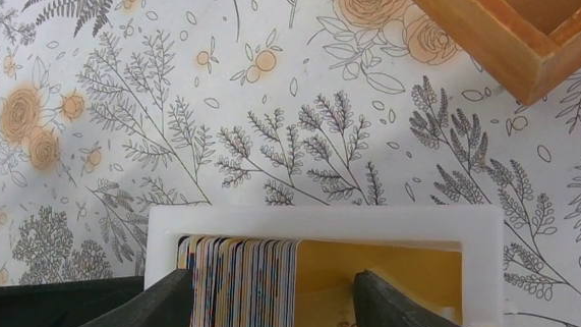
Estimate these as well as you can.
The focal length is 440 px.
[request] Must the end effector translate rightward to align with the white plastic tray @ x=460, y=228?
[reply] yep
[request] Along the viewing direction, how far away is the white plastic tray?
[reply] 12.8 centimetres
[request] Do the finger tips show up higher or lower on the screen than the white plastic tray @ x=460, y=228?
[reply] lower
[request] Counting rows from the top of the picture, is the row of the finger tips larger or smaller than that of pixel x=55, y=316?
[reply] smaller
